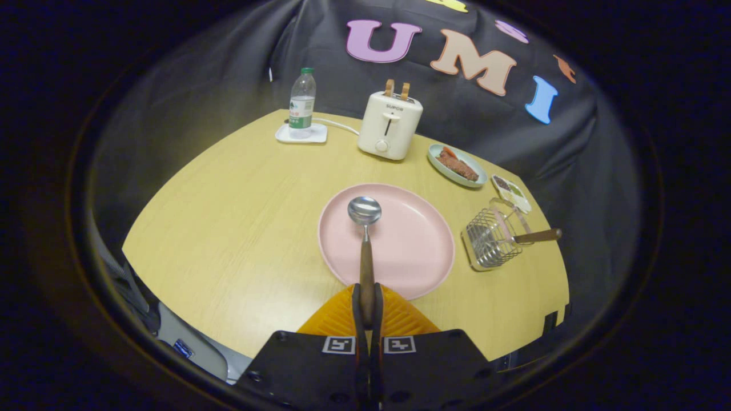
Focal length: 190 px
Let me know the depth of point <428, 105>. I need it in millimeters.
About 602mm.

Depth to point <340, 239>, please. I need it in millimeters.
About 254mm.

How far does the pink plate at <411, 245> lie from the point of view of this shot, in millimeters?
About 275mm.

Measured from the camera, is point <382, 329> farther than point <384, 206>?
Nope.

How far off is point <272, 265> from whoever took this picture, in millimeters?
About 207mm.

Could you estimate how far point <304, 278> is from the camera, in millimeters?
About 207mm.

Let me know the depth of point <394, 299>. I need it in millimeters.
About 117mm.

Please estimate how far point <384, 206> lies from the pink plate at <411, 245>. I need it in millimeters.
About 89mm.

